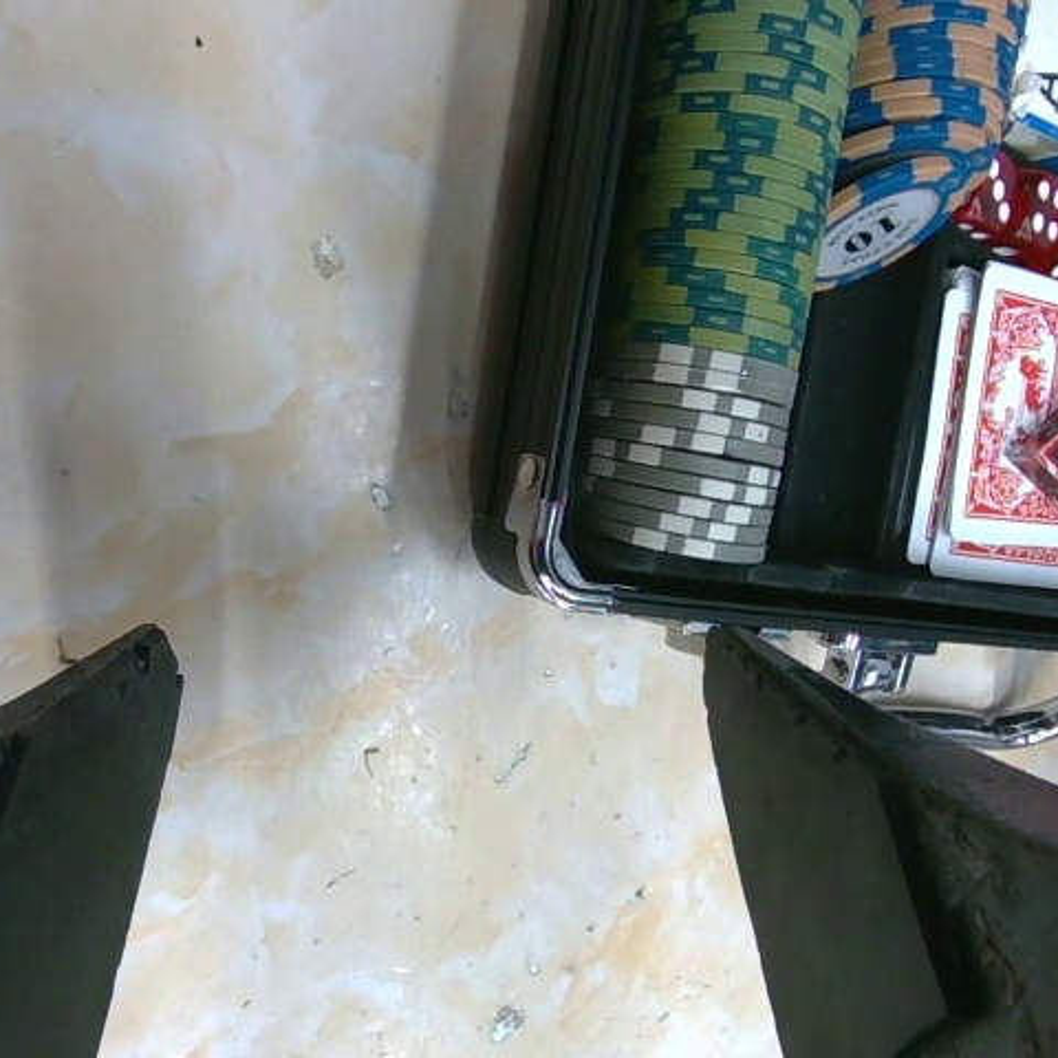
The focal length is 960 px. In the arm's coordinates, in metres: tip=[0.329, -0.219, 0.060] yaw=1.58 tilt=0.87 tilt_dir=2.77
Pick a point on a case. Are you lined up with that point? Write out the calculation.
Case: pixel (834, 585)
Going straight down, the gripper lands at: (346, 609)
Gap right in the image ≈ 0.092 m
Gap up in the image ≈ 0.004 m
Image right, in the arm's axes = (cos(yaw), sin(yaw)) = (cos(1.58), sin(1.58)) = (-0.009, 1.000)
Image up, in the arm's axes = (-sin(yaw), cos(yaw)) = (-1.000, -0.009)
Move = gap right × image right + gap up × image up = 0.092 × (-0.009, 1.000) + 0.004 × (-1.000, -0.009) = (-0.005, 0.092) m
New position = tip + move = (0.329, -0.219) + (-0.005, 0.092) = (0.324, -0.127) m
Distance to move = √((-0.005)² + 0.092²) = 0.092 m
Lined up (within 0.02 m)? 0.092 ≥ 0.02, so no
